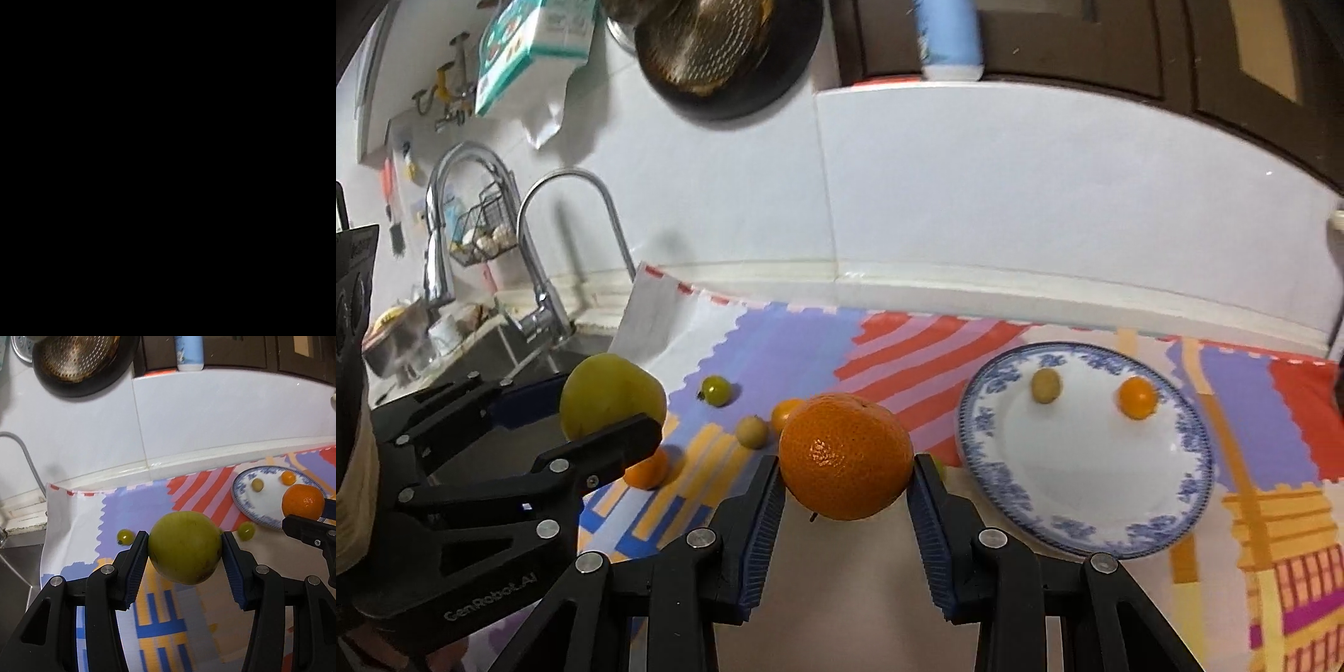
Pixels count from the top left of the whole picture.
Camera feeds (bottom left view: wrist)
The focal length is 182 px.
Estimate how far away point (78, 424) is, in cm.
32.0
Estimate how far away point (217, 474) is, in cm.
43.0
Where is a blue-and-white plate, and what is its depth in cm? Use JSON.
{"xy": [238, 495], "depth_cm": 34.7}
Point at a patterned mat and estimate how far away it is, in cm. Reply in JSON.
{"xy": [139, 501], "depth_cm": 37.7}
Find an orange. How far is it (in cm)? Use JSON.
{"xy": [303, 500], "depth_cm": 11.9}
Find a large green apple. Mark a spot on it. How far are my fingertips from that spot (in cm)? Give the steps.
Where the fingertips would meet: at (184, 536), depth ≈ 13.1 cm
Large green apple: at (185, 554), depth ≈ 9.6 cm
Ahead = object depth − fingertip depth = 9.6 − 13.1 = -3.5 cm
Right of the fingertips ≈ 0.1 cm
Down from the fingertips ≈ 0.2 cm
Distance = √(ahead² + right² + down²) = √((-3.5)² + 0.1² + 0.2²) = 3.5 cm
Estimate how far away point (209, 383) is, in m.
0.340
